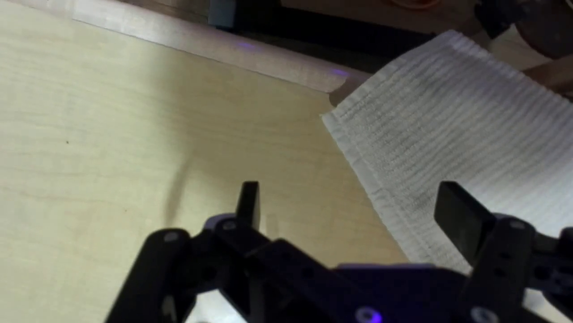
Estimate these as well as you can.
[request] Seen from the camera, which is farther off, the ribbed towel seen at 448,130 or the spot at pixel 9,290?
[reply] The spot at pixel 9,290.
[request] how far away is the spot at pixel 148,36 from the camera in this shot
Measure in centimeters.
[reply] Approximately 26.8 centimeters.
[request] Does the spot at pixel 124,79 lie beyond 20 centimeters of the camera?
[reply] Yes.
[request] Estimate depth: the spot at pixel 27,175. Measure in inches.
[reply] Approximately 11.4 inches.
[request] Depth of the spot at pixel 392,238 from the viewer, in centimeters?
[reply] Approximately 27.5 centimeters.
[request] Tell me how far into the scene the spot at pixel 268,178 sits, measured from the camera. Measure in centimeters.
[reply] Approximately 27.5 centimeters.
